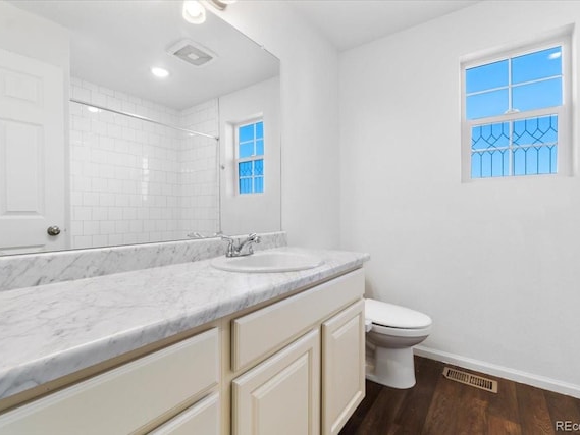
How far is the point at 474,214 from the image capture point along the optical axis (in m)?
1.90

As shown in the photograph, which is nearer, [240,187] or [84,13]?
[84,13]

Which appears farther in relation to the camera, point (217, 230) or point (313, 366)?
point (217, 230)

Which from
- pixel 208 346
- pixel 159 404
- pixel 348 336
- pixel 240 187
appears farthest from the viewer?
pixel 240 187

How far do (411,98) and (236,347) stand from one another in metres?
2.13

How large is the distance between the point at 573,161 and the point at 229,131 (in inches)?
78.3

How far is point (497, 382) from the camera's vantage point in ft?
5.74

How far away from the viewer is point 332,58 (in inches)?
95.3

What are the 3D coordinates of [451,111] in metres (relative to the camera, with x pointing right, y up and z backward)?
(1.13, 0.74, -1.98)

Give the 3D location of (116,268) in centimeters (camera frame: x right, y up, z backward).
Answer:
(-62, -18, -105)

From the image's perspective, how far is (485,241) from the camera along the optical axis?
1.87m

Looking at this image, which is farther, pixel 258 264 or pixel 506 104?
pixel 506 104

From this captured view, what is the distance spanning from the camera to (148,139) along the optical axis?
121 centimetres

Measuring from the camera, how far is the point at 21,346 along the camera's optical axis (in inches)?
18.2

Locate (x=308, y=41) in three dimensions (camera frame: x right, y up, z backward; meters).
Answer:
(0.14, 1.30, -2.11)

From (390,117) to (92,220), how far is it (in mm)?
2069

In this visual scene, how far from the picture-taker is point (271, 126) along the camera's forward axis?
1819mm

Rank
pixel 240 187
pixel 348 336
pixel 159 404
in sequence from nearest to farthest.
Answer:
pixel 159 404 → pixel 348 336 → pixel 240 187

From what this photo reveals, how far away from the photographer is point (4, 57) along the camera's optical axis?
0.84 meters

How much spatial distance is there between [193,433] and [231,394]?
5.2 inches

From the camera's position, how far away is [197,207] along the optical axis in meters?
1.39

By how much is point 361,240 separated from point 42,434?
2165 millimetres

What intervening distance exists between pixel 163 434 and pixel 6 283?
2.10ft
